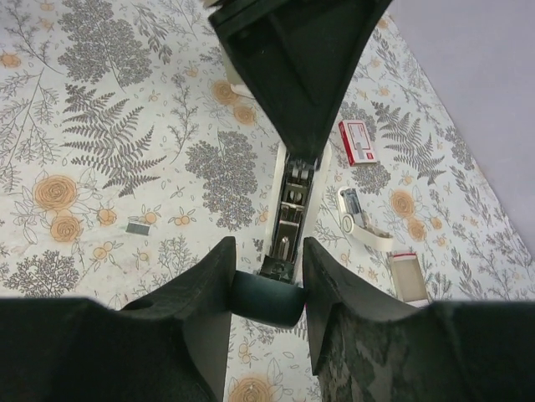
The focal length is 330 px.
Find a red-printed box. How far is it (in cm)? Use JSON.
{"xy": [355, 137], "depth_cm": 46.1}
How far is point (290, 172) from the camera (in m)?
0.17
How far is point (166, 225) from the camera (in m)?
0.36
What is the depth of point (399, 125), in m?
0.51
